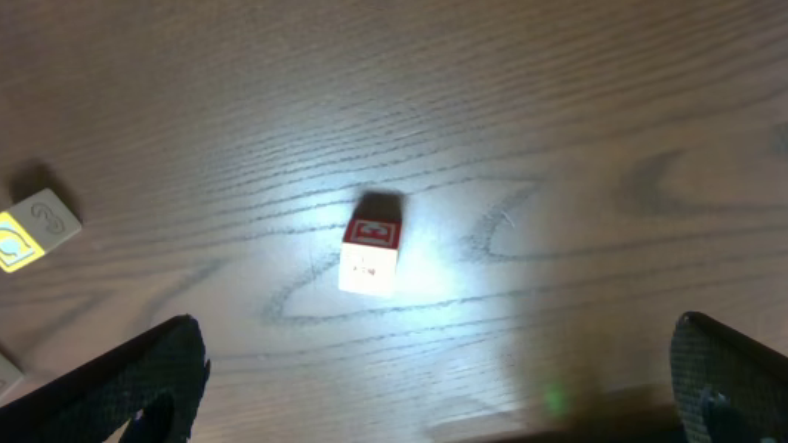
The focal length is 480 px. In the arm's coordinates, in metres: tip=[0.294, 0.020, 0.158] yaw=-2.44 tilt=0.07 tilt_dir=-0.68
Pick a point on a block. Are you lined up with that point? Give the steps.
Block: at (39, 223)
Spot straight below the gripper: (436, 127)
Offset right in the image ≈ -0.219 m
Offset up in the image ≈ -0.051 m
Image right, in the arm's axes = (cos(yaw), sin(yaw)) = (cos(-2.44), sin(-2.44)) = (-0.764, -0.645)
Image up, in the arm's axes = (-sin(yaw), cos(yaw)) = (0.645, -0.764)
Move = offset right · image right + offset up · image up = -0.219 · (-0.764, -0.645) + (-0.051) · (0.645, -0.764) = (0.134, 0.180) m
New position = tip + move = (0.294, 0.020) + (0.134, 0.180) = (0.428, 0.200) m
Length of the move = √(0.134² + 0.180²) = 0.224 m
Lined up (within 0.02 m)? 0.224 ≥ 0.02, so no
